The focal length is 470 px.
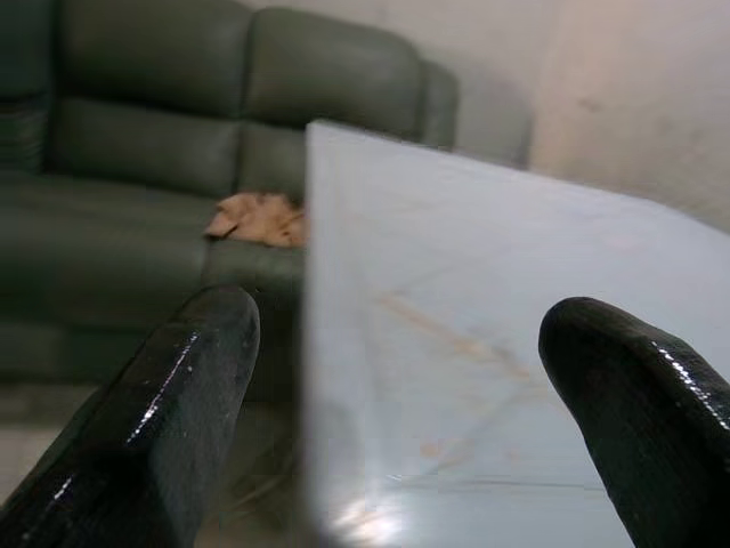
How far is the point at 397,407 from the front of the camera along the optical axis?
20.2cm

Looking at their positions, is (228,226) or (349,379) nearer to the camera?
(349,379)

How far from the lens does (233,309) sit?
0.089 metres

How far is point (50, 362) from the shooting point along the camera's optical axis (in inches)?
41.69

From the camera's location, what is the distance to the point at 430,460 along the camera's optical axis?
178mm

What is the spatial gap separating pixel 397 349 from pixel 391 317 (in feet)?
0.105

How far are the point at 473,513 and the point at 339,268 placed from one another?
7.45 inches

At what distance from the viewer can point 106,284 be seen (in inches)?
37.44

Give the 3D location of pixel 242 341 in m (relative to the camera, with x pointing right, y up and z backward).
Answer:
(-0.025, -0.013, -0.090)

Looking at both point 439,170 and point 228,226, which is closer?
point 439,170

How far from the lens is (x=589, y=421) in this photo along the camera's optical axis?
86 millimetres

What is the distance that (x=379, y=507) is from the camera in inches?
6.07

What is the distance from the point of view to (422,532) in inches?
5.87

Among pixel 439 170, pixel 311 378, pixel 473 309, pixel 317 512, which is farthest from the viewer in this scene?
pixel 439 170

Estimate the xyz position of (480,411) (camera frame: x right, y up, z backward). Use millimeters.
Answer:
(50, -62, -213)

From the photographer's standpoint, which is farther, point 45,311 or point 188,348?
point 45,311

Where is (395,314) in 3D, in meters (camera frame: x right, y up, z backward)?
(0.015, -0.023, -0.278)

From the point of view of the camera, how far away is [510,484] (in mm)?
175

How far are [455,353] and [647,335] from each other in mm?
182

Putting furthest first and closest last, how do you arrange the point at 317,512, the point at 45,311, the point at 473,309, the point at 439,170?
1. the point at 45,311
2. the point at 439,170
3. the point at 473,309
4. the point at 317,512

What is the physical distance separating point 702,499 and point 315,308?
0.215 m

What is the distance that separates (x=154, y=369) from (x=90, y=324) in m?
1.094
